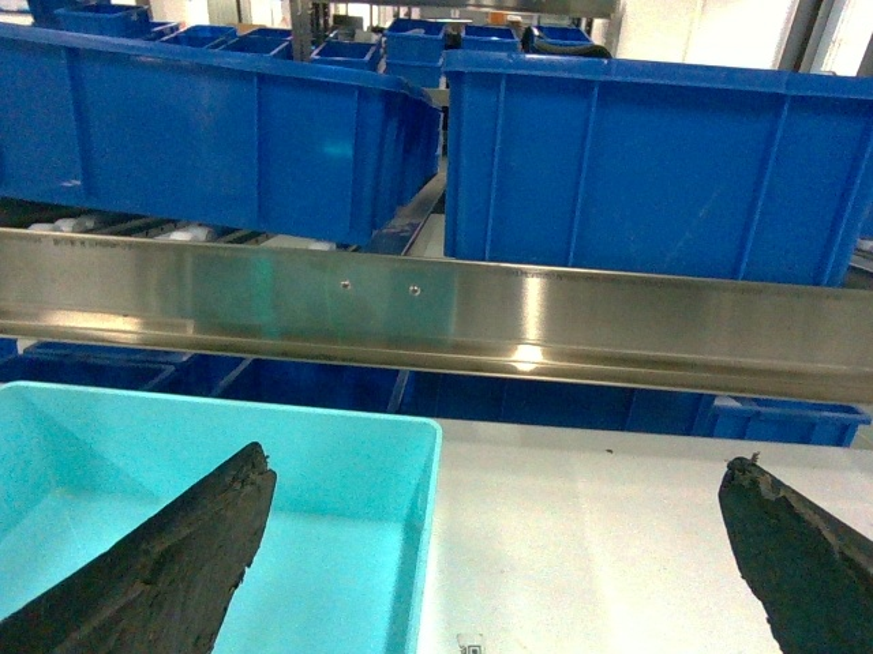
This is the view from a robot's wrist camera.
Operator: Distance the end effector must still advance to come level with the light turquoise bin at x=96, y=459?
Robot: About 8.9 in.
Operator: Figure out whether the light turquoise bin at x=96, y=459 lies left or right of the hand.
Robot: Left.
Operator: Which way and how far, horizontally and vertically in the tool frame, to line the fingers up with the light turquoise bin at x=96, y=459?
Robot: 10.9 in left; 8.4 in down.
